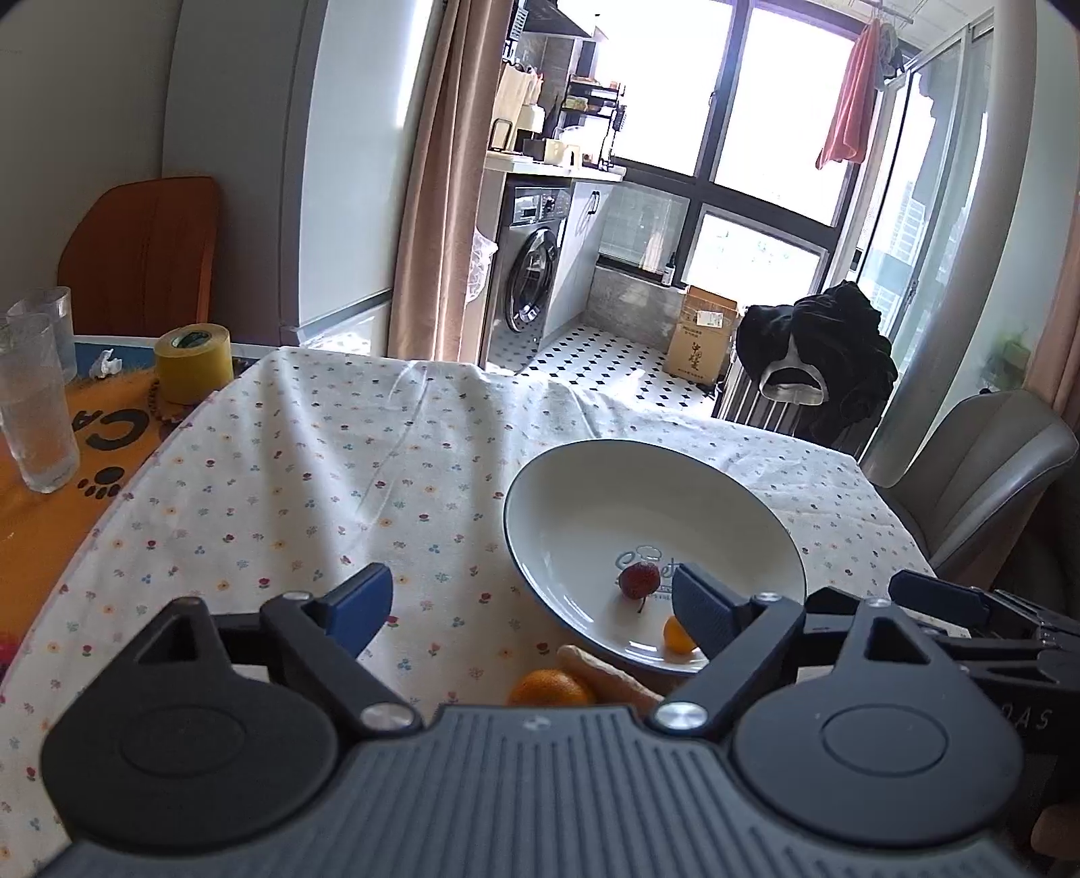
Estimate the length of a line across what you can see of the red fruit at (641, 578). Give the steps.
Physical size ≈ 2.6 cm
Edges: (622, 591), (658, 568)
Size in the image = √((658 − 622)² + (591 − 568)²) = 43 px
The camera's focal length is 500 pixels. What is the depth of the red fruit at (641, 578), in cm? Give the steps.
Depth = focal length × physical size ÷ size in the image = 500 × 2.6 ÷ 43 = 30.2 cm
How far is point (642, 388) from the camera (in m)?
2.315
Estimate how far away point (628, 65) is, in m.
2.192
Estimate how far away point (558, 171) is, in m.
1.673
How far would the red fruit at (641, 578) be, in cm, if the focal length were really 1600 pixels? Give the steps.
Depth = focal length × physical size ÷ size in the image = 1600 × 2.6 ÷ 43 = 96.7 cm
